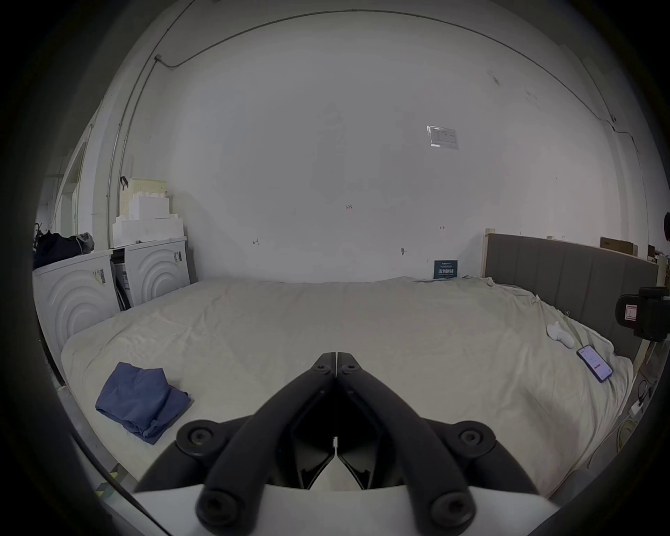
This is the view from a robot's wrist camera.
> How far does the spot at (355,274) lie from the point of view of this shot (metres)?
Its depth is about 1.260m.
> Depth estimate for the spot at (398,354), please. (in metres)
It's about 0.470m away.
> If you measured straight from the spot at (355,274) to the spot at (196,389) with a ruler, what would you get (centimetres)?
They're about 106.7cm apart.
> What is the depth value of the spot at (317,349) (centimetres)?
Maybe 50.4cm.
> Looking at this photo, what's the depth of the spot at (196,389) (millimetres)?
It's about 316mm away.
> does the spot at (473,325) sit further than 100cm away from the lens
Nope.
